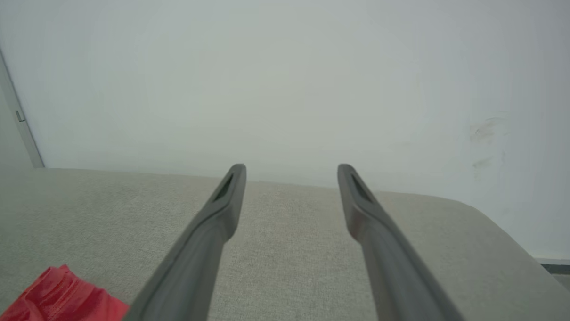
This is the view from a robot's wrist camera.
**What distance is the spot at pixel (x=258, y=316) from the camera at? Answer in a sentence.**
Measured from the camera, the spot at pixel (x=258, y=316) is 9.2 in away.

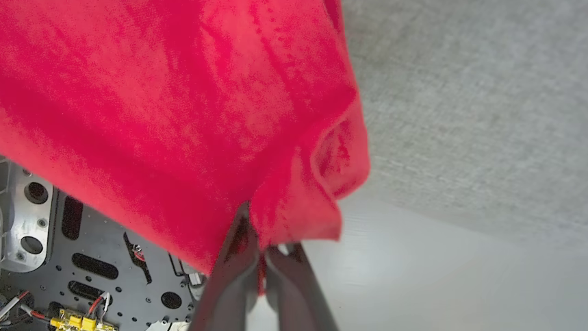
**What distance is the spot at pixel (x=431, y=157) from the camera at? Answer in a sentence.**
Measured from the camera, the spot at pixel (x=431, y=157) is 5.0 in away.

